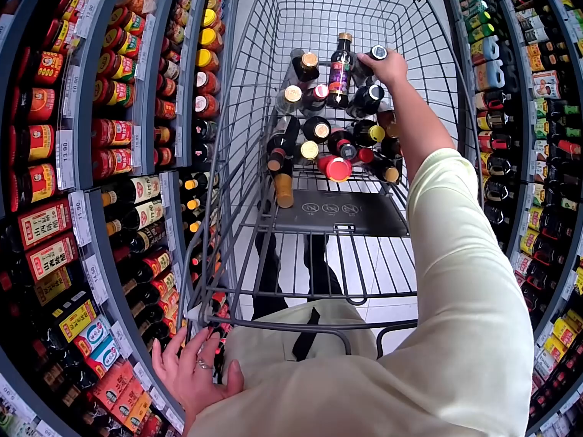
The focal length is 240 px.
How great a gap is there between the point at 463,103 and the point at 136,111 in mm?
1436

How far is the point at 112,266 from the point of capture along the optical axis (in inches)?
14.57

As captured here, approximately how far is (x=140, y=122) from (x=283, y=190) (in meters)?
0.401

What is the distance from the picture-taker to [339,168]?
0.459 meters

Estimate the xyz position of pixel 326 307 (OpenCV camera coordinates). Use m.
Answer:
(0.096, 0.244, 0.610)

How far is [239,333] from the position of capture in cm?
61.0

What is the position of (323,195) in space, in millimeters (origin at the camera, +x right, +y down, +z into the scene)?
(71, -51, 526)

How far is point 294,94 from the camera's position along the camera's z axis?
0.384 m

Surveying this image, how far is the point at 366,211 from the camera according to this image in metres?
0.468

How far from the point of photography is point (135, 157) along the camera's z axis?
0.454 meters

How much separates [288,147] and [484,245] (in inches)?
18.44

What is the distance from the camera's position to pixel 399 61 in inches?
13.59

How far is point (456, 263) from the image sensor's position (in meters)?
0.151

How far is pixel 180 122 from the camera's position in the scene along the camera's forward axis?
66.3 centimetres

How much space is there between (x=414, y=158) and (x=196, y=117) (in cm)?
81.4

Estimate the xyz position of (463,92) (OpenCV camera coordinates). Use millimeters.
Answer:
(940, -693, 885)
